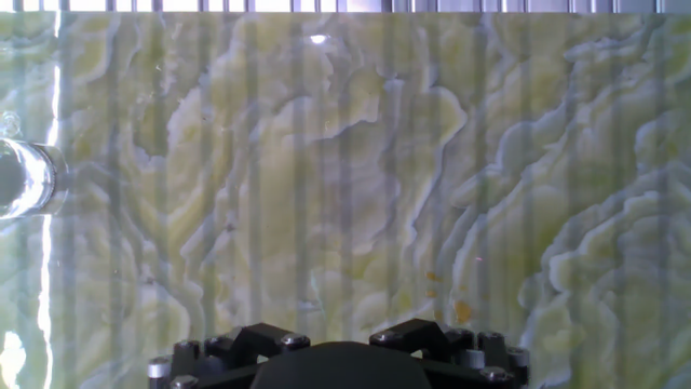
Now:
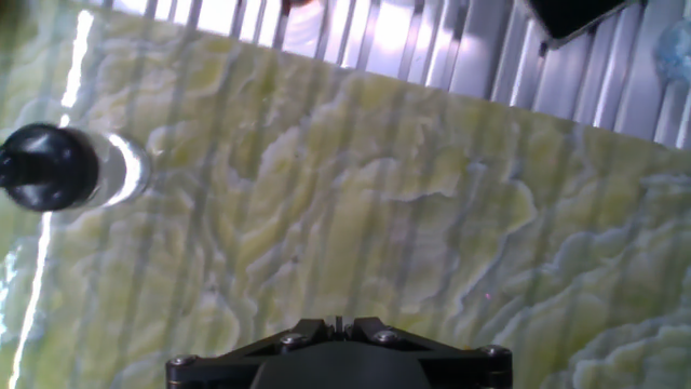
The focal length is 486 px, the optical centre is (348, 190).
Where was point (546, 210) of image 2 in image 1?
[475, 110]
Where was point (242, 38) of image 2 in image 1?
[119, 9]
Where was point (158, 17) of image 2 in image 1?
[27, 10]
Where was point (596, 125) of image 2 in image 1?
[505, 11]
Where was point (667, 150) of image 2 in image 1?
[582, 17]
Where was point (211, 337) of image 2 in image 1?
[160, 333]
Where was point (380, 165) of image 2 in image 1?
[295, 107]
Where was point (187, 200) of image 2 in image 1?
[100, 193]
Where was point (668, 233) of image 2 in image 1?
[607, 102]
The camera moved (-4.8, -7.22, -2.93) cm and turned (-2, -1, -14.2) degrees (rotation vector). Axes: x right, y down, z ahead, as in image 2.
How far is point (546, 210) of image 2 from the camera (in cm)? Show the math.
Same point in image 1: (475, 110)
Lens distortion: small
With the camera's turn undone = (475, 110) rotated by (2, 1, 14.2) degrees = (503, 127)
Parallax in y = 127 - 210 = -83 px
Pixels from centre = 127 - 190 = -63 px
Depth = (focal length * move down - pixels from centre * move ahead) / parallax = (486 * (-7.22) - (-63) * (-2.93)) / (-83) = (-3508.92 - 184.59) / (-83) = -3693.51 / (-83) = 44.5 cm
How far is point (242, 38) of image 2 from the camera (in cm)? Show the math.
Same point in image 1: (119, 9)
Lens distortion: small
With the camera's turn undone = (119, 9) rotated by (2, 1, 14.2) degrees = (179, -59)
Parallax in y = -59 - 38 = -97 px
Pixels from centre = -59 - 190 = -249 px
Depth = (focal length * move down - pixels from centre * move ahead) / parallax = (486 * (-7.22) - (-249) * (-2.93)) / (-97) = (-3508.92 - 729.57) / (-97) = -4238.49 / (-97) = 43.7 cm
